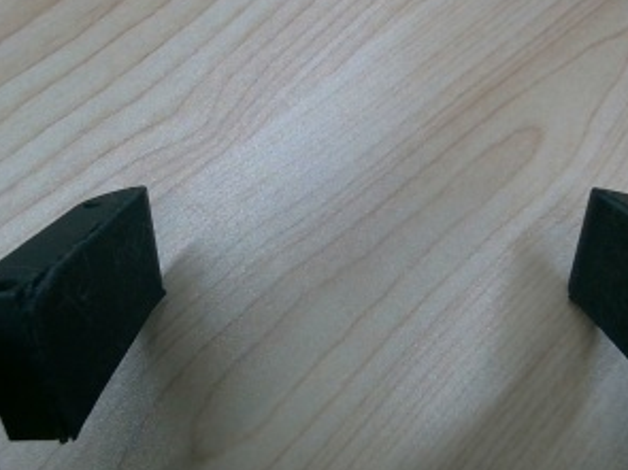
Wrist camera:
<question>Tell me the distance from the viewpoint to the point at (194, 309). I need it in centimeters. Just the number.</question>
<answer>9.7</answer>
<question>Which would the camera see as farther away: the point at (422, 171) or the point at (539, 428)?</question>
<answer>point at (422, 171)</answer>
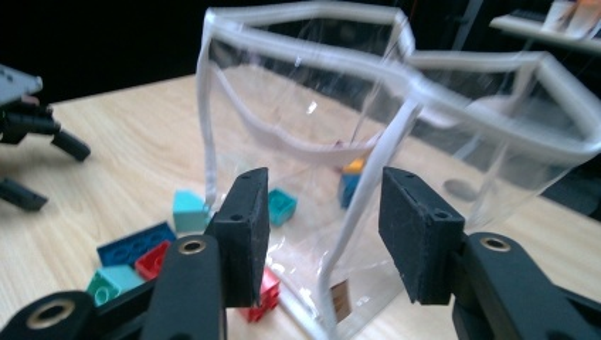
<question>Tell me the distance from the viewpoint to the point at (431, 292). I need it in centimeters. Just the number.</question>
<answer>7.5</answer>
<question>Which would the camera see as farther away: the point at (260, 29) or the point at (519, 255)?</question>
<answer>point at (260, 29)</answer>
